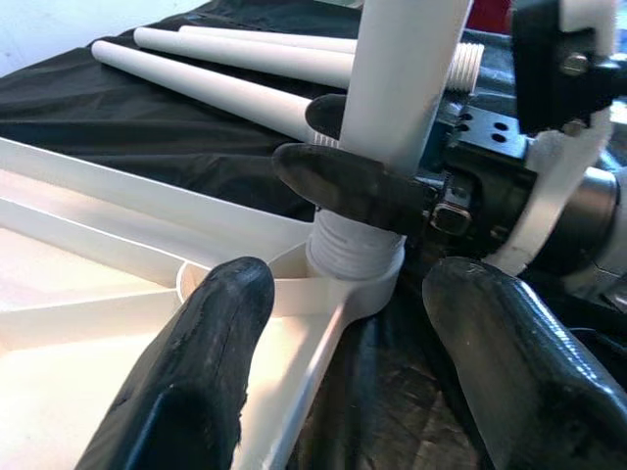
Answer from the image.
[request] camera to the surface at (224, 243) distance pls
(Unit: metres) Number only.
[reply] 0.255
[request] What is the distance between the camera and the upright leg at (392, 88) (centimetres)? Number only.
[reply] 14.3
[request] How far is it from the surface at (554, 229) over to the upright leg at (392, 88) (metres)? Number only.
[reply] 0.082
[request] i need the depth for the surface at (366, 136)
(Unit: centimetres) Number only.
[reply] 15.6
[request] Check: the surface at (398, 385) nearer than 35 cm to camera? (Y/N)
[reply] Y
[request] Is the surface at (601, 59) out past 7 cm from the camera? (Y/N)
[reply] Y
